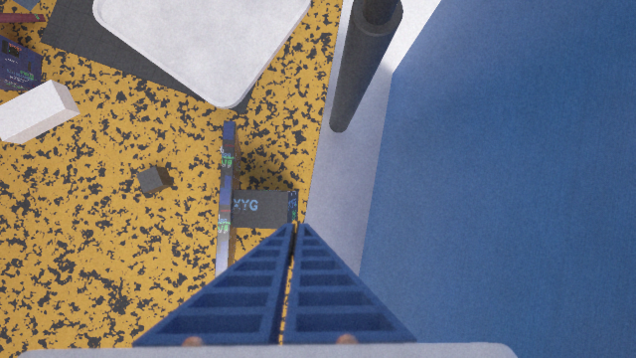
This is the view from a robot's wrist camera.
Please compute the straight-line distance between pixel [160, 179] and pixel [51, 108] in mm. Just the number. 217
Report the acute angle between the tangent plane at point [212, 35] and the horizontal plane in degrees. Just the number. 0
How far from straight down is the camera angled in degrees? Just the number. 2
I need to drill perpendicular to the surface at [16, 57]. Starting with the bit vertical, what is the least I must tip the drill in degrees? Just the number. 90
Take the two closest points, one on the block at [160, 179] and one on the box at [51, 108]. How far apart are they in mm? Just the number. 162
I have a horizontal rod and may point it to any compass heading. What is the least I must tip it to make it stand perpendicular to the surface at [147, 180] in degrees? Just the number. 90
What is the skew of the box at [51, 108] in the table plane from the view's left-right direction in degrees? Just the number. 28
